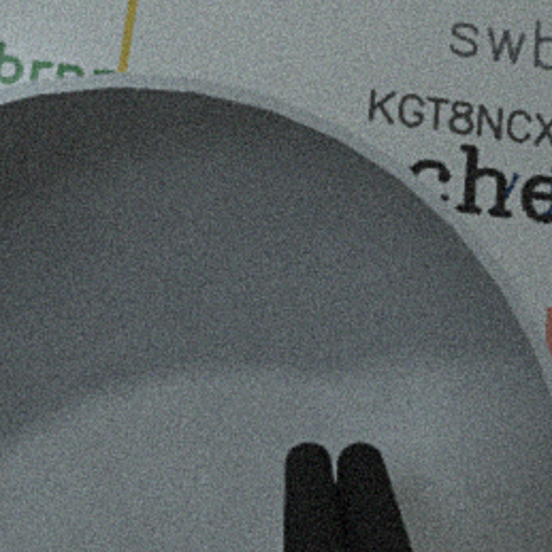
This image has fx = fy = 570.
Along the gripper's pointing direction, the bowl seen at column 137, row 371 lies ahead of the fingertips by 4.3 centimeters.
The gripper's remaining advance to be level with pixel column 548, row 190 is 7.0 centimeters.
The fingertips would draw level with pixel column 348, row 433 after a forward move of 4.3 centimeters.
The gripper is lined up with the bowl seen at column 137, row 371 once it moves 4.8 centimeters left and 0.5 centimeters up.
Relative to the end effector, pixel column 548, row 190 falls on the right.
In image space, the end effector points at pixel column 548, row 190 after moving up.
